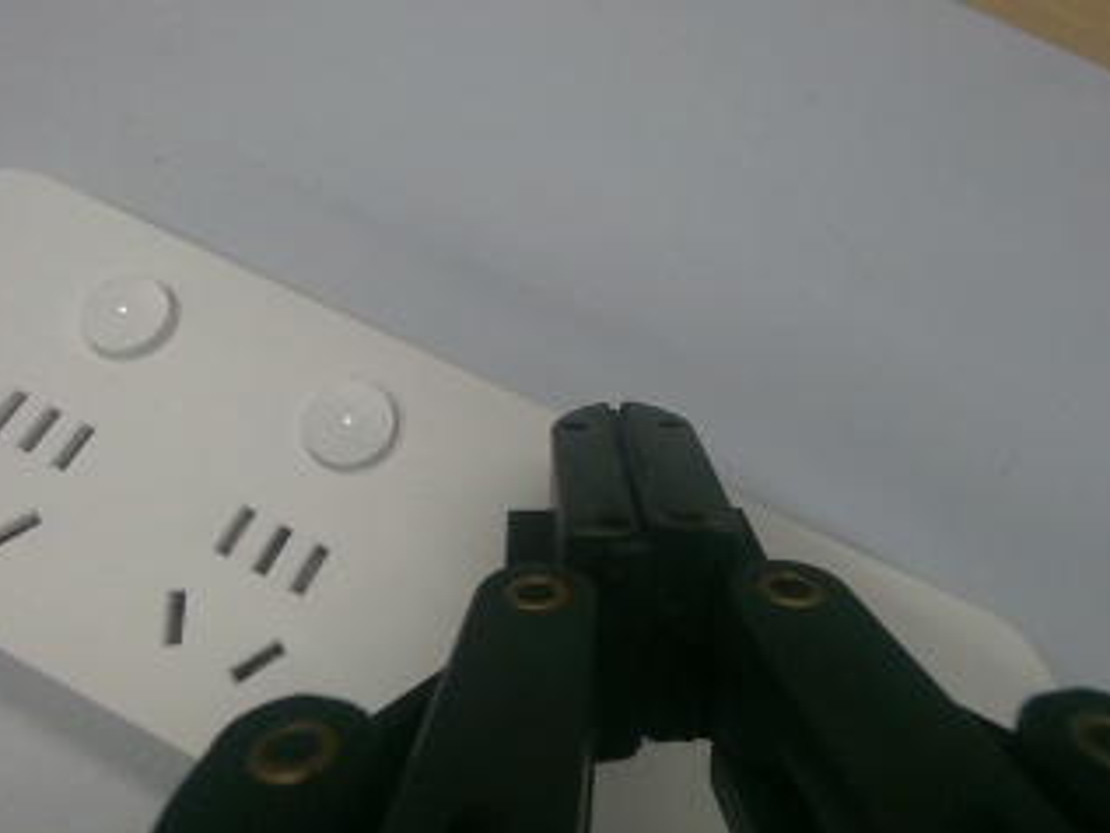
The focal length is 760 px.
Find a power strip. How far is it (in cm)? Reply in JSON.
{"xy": [169, 477], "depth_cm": 11.3}
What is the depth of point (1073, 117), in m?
0.191
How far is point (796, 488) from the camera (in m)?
0.153
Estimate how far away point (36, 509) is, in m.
0.110
